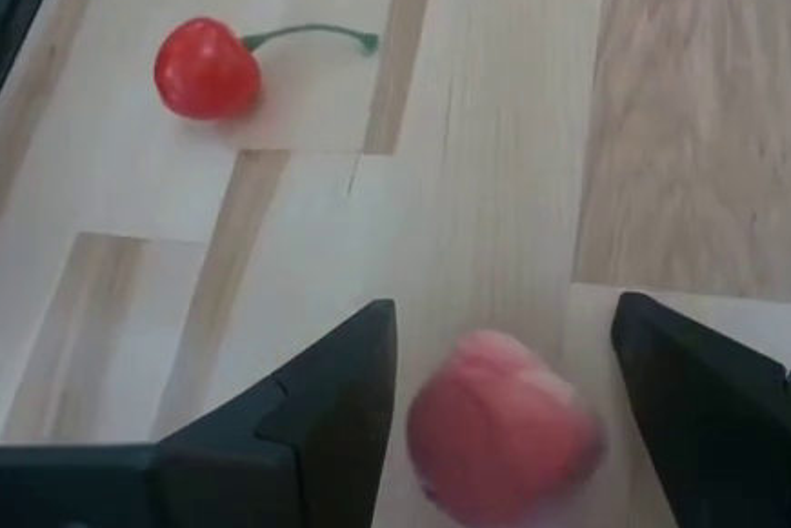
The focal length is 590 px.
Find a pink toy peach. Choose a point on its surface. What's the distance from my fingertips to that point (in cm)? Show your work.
Where the fingertips would meet: pixel (509, 319), depth ≈ 10.9 cm
Pink toy peach: pixel (497, 430), depth ≈ 8.5 cm
Forward = object depth - fingertip depth = 8.5 - 10.9 = -2.4 cm
Right of the fingertips ≈ -0.4 cm
Down from the fingertips ≈ 1.2 cm
Straight-line distance = √(forward² + right² + down²) = √((-2.4)² + (-0.4)² + 1.2²) = 2.7 cm
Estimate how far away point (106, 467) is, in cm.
3.4
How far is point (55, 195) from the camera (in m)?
0.144
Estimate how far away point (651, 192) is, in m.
0.107
